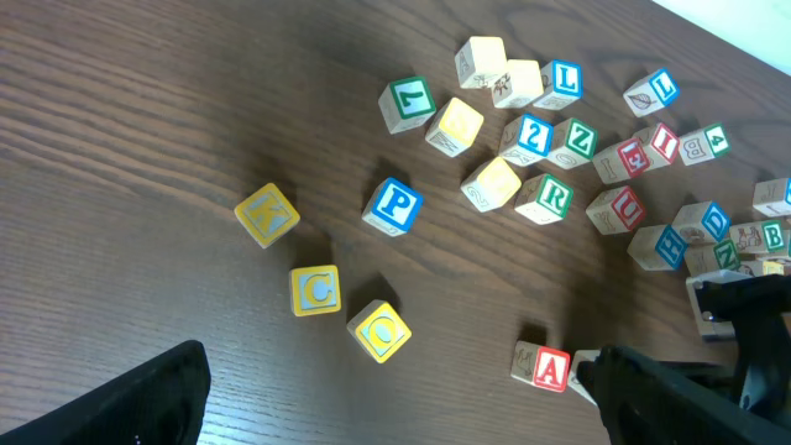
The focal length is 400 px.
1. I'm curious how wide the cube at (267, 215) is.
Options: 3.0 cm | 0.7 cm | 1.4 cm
3.0 cm
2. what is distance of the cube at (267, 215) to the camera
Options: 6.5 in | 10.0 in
10.0 in
